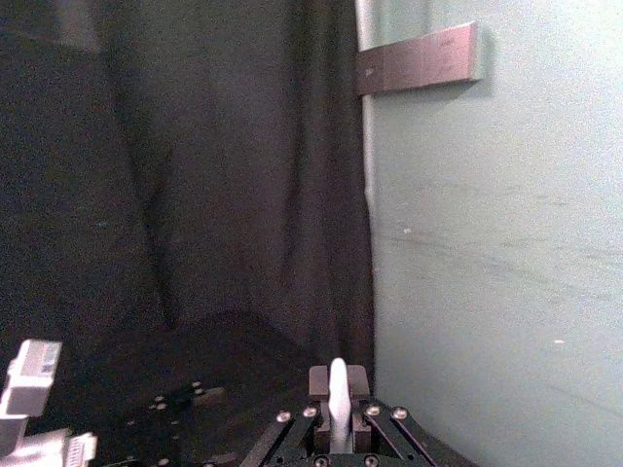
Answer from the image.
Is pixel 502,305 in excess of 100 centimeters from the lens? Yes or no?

no

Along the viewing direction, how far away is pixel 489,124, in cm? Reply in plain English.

Pixel 489,124 sits 66.6 centimeters from the camera.

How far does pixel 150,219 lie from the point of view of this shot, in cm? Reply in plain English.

The range from the camera to pixel 150,219 is 76.7 centimeters.

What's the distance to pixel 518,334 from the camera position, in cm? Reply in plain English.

The camera sees pixel 518,334 at a depth of 70.4 centimeters.

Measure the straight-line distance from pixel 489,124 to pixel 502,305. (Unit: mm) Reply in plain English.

A straight line from pixel 489,124 to pixel 502,305 would be 335 millimeters long.

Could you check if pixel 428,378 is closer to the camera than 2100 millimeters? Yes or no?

yes

